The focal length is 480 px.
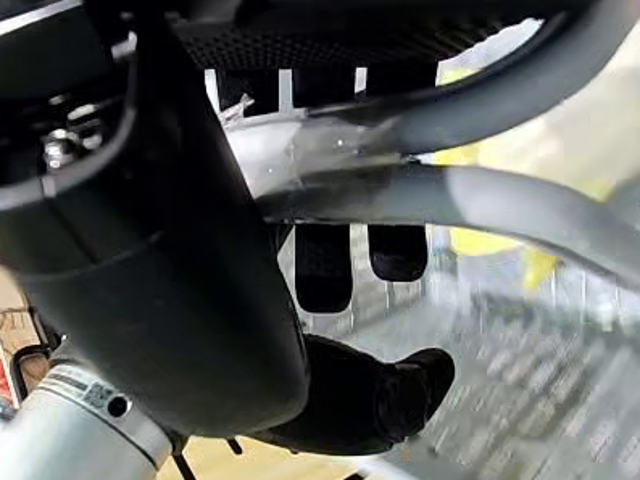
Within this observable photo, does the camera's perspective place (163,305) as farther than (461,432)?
No

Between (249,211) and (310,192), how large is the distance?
0.039 m

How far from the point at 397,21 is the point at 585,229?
6.1 cm

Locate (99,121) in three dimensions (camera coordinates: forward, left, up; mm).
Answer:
(50, 24, 13)

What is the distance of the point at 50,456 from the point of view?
0.170m

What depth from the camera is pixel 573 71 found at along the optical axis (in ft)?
0.263

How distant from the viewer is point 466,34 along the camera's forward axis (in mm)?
72

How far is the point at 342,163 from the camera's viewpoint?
9.3 cm

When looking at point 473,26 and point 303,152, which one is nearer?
point 473,26

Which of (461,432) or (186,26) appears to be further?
(461,432)

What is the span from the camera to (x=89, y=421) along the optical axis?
0.576 ft

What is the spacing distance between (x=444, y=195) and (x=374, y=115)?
0.78 inches

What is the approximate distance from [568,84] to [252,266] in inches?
2.38

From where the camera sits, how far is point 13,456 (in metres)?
0.169

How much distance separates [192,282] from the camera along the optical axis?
5.5 centimetres

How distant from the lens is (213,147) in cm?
5.6

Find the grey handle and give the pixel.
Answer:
(524, 211)

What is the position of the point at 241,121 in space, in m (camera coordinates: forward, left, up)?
(0.113, 0.019, 0.028)
